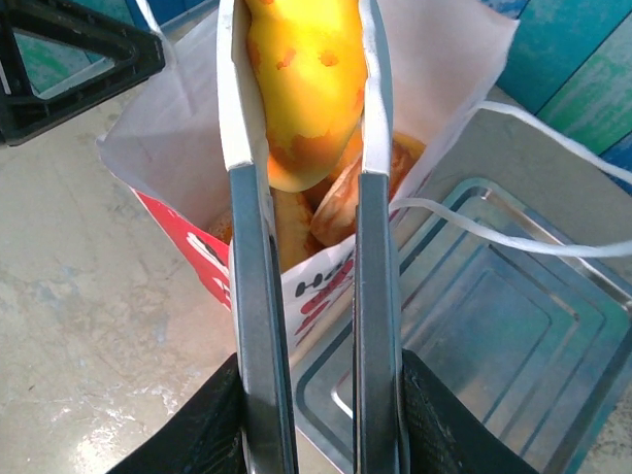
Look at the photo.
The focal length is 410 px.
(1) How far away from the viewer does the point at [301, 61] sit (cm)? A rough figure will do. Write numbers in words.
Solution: eleven centimetres
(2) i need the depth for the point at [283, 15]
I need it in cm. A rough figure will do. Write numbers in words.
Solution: eleven centimetres
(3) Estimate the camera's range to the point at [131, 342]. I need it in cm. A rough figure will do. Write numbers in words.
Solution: forty centimetres
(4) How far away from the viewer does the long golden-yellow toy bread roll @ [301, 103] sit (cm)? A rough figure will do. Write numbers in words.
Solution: twelve centimetres
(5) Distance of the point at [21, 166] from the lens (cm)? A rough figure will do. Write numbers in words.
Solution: forty-six centimetres
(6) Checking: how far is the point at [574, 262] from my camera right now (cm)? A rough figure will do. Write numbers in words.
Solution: forty-six centimetres
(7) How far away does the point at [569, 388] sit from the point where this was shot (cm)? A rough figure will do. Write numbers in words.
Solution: forty-one centimetres
